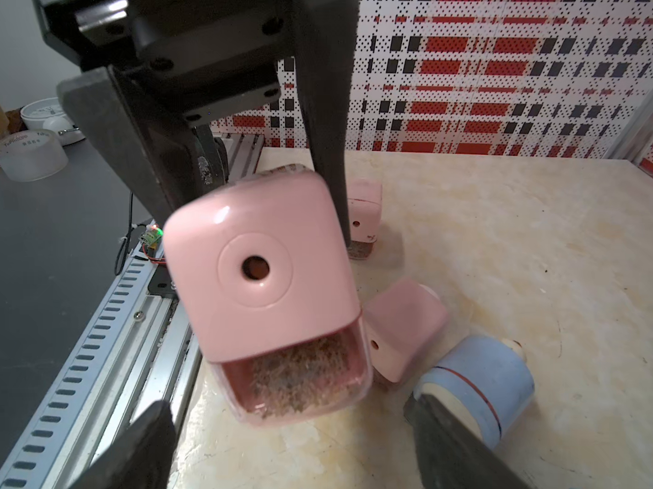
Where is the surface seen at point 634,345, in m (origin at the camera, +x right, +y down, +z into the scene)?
(0.323, 0.101, 0.367)

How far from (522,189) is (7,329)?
0.76 meters

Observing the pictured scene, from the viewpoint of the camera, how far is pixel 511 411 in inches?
8.74

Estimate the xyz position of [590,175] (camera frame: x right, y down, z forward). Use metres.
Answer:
(0.469, -0.115, 0.618)

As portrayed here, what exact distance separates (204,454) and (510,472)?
25.8 centimetres

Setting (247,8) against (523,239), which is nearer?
(247,8)

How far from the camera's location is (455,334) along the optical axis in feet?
1.17

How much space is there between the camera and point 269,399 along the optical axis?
4.30 inches

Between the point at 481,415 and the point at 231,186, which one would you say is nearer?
the point at 231,186

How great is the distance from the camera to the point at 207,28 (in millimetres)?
95

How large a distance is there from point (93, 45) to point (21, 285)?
404 millimetres

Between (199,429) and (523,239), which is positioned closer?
(199,429)

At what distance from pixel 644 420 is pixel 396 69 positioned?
0.55m

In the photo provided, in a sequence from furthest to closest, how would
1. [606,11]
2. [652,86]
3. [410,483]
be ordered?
[652,86], [606,11], [410,483]

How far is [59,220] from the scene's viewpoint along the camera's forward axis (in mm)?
431

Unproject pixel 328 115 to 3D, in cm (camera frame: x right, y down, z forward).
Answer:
(0.0, -4.1, 10.7)

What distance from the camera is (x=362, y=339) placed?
106 millimetres

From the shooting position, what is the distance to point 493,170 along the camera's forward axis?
2.013 ft

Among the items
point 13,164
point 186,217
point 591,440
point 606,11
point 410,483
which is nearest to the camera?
point 186,217

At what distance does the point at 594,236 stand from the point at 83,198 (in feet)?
2.61

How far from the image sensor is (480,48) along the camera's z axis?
57.4 cm

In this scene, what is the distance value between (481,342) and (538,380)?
12.9 centimetres

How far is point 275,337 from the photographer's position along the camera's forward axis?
3.78 inches
